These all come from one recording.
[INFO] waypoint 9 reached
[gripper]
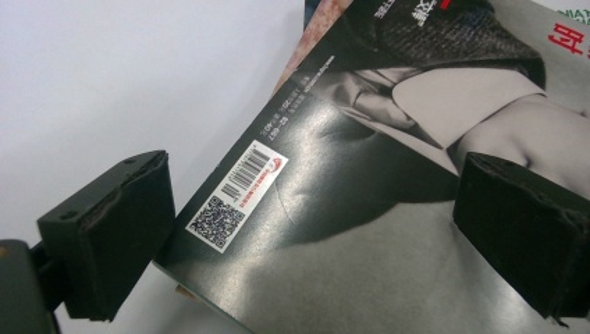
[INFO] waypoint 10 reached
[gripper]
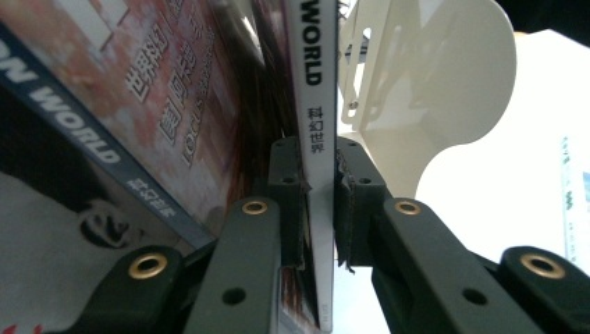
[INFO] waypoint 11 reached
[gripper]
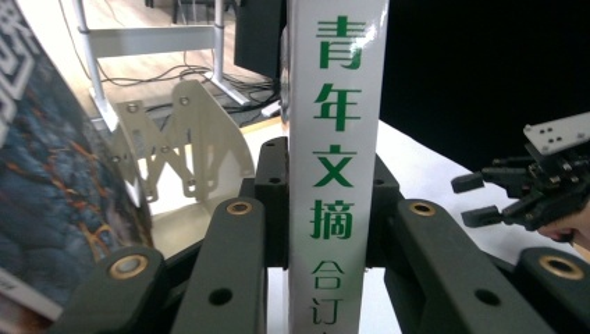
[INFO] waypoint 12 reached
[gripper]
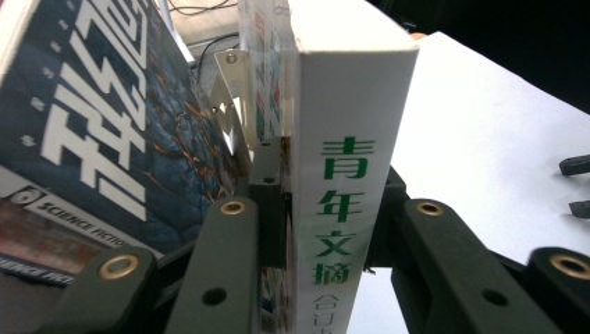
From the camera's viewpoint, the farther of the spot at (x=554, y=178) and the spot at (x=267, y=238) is the spot at (x=554, y=178).
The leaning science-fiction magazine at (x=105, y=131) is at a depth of 9.8 centimetres.
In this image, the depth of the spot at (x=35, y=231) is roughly 7.1 centimetres.
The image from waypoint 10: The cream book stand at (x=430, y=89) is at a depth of 19.5 centimetres.
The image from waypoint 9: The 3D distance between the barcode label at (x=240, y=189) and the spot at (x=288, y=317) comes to 4.3 centimetres.
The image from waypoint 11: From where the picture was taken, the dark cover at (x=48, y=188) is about 15.4 centimetres away.
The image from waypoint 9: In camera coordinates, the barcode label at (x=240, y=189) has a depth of 10.4 centimetres.
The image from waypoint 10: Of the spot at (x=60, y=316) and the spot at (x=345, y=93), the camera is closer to the spot at (x=60, y=316).
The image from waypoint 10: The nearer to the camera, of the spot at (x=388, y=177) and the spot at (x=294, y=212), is the spot at (x=294, y=212).
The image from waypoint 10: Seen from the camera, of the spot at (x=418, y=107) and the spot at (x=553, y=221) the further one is the spot at (x=553, y=221).
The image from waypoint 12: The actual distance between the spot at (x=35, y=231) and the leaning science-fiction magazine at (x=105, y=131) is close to 3.8 centimetres.
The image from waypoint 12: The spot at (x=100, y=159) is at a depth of 9.0 centimetres.
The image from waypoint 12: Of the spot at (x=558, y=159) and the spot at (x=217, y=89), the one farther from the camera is the spot at (x=558, y=159).
